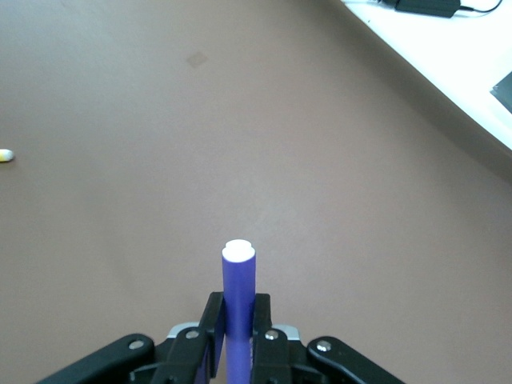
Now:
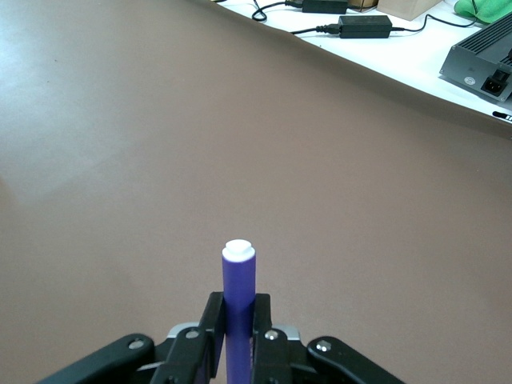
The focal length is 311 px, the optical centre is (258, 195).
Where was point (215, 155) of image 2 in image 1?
[236, 173]
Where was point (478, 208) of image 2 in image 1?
[474, 272]
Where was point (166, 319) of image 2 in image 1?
hidden
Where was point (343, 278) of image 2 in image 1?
[336, 326]
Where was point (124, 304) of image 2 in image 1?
[149, 326]
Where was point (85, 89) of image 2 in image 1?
[99, 56]
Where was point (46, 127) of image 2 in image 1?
[61, 109]
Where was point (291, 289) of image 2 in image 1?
hidden
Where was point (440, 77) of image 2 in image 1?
[492, 92]
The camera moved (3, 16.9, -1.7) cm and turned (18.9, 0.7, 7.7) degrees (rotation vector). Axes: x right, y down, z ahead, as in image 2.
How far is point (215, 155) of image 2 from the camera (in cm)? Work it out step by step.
Match in image 1: (236, 173)
Lens distortion: small
With the camera's turn undone = (236, 173) rotated by (-18.9, -0.7, -7.7) degrees = (236, 281)
Disparity in y = 281 - 155 = 126 px
Pixels from centre = 281 - 195 = 86 px
Depth = (focal length * move down - pixels from centre * move ahead) / disparity = (311 * 16.9 - 86 * (-1.7)) / 126 = (5255.9 - (-146.2)) / 126 = 5402.1 / 126 = 42.9 cm
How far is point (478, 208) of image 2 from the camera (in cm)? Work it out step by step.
Match in image 1: (474, 272)
Lens distortion: small
With the camera's turn undone = (474, 272) rotated by (-18.9, -0.7, -7.7) degrees = (514, 358)
Disparity in y = 358 - 208 = 150 px
Pixels from centre = 358 - 195 = 163 px
Depth = (focal length * move down - pixels from centre * move ahead) / disparity = (311 * 16.9 - 163 * (-1.7)) / 150 = (5255.9 - (-277.1)) / 150 = 5533 / 150 = 36.9 cm
